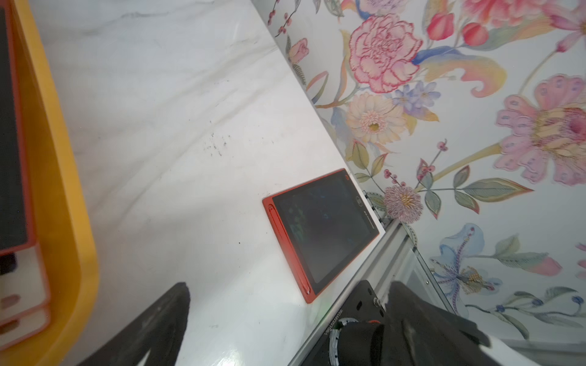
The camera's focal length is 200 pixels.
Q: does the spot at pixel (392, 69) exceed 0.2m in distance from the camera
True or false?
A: true
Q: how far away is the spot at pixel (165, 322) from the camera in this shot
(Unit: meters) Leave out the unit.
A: 0.078
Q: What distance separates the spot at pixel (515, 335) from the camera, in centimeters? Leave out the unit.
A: 40.1
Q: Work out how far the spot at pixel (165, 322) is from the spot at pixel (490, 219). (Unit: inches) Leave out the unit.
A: 20.4
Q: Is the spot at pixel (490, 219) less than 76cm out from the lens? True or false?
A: true
